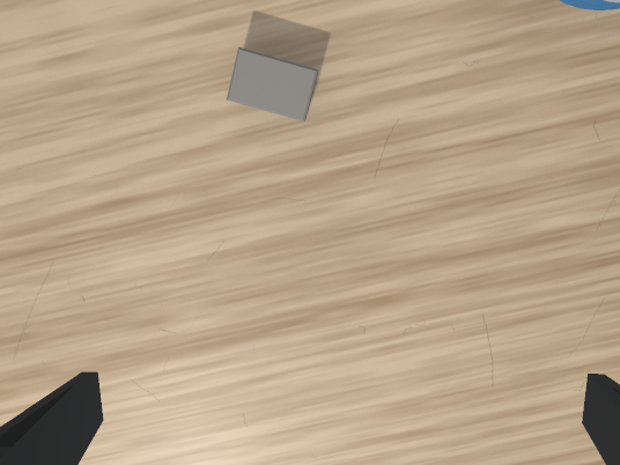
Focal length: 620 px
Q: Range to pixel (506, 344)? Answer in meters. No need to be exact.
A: Somewhere near 0.31 meters.
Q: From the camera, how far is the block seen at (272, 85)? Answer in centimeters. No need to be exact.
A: 26 centimeters, roughly.
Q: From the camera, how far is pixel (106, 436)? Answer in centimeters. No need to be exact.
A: 33 centimeters, roughly.
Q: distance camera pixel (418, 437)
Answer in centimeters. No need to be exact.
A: The camera is 32 centimeters from pixel (418, 437).
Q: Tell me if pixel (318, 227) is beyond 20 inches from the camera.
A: no
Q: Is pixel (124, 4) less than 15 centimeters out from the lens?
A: no
